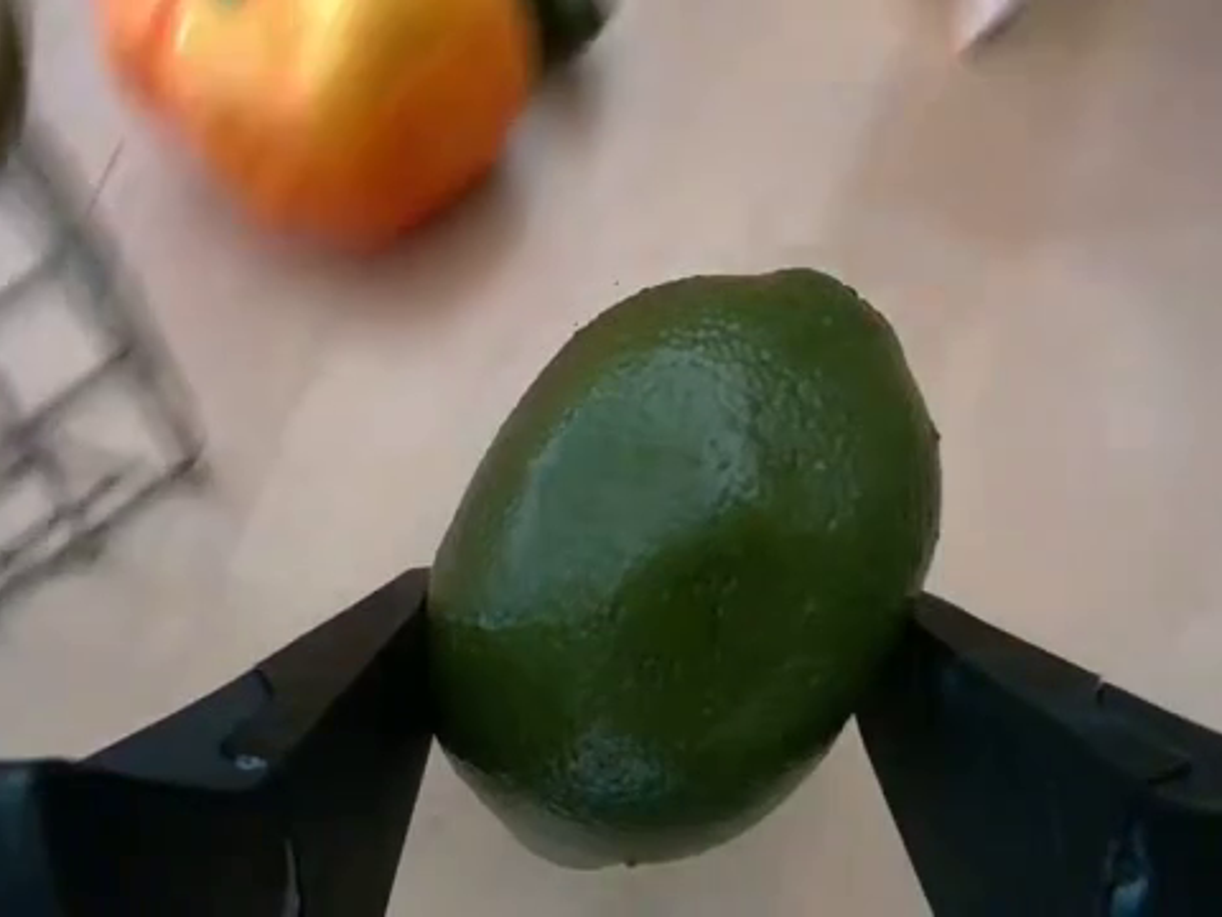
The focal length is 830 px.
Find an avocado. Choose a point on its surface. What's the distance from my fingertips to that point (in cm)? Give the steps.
Where the fingertips would meet: at (621, 610), depth ≈ 11.0 cm
Avocado: at (686, 551), depth ≈ 7.6 cm
Forward = object depth - fingertip depth = 7.6 - 11.0 = -3.4 cm
Right of the fingertips ≈ 0.3 cm
Down from the fingertips ≈ -1.1 cm
Straight-line distance = √(forward² + right² + down²) = √((-3.4)² + 0.3² + (-1.1)²) = 3.6 cm
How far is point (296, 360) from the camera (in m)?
0.19
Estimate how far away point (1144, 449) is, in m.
0.19
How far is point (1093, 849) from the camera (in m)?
0.06
